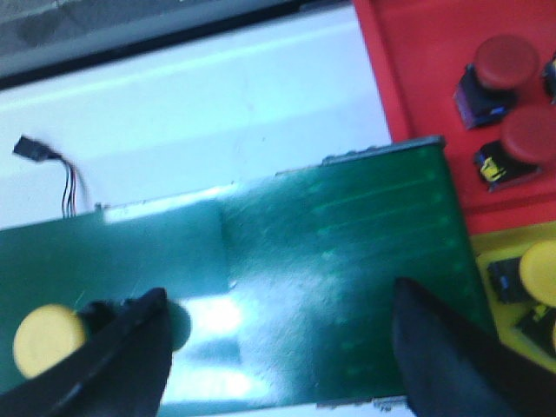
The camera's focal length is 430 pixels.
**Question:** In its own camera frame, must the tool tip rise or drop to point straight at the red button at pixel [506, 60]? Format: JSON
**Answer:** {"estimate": "up"}

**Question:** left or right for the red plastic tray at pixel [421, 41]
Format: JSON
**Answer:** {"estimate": "right"}

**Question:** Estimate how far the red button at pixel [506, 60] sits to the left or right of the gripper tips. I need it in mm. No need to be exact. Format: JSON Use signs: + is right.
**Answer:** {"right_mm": 141}

